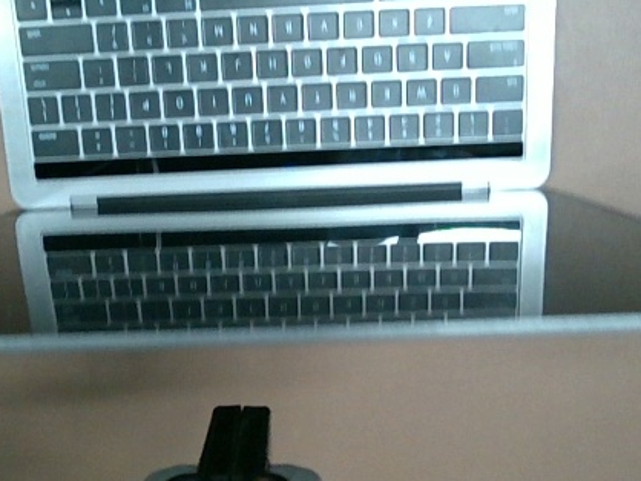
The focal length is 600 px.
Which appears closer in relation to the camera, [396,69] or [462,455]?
[396,69]

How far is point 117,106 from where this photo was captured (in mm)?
316

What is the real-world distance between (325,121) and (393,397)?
17.3cm

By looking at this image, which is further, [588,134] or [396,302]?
[588,134]

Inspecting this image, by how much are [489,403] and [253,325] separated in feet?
0.61

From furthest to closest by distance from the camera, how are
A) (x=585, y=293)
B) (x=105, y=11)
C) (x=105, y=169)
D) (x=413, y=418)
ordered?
(x=413, y=418) → (x=105, y=169) → (x=105, y=11) → (x=585, y=293)

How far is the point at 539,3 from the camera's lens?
31.8 cm

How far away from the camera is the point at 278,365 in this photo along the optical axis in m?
0.36

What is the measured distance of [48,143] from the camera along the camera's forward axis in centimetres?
31.9

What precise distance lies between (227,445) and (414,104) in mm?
236

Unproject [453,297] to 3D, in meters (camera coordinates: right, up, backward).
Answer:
(0.057, -0.025, -0.264)

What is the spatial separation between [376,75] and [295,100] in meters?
0.05

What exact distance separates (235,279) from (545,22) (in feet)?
0.70

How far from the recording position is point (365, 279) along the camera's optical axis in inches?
11.28

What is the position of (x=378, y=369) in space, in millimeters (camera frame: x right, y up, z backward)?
(34, -78, -367)

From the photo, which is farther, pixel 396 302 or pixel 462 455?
pixel 462 455

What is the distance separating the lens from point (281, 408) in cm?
36.9

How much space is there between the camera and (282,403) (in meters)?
0.37

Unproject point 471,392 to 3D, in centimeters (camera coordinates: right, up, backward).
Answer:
(9.2, -9.3, -37.3)

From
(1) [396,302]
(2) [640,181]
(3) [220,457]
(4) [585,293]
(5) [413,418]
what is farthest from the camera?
(5) [413,418]

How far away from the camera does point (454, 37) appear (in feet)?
1.05

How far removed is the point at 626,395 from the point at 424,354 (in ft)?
0.42

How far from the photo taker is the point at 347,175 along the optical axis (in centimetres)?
33.4
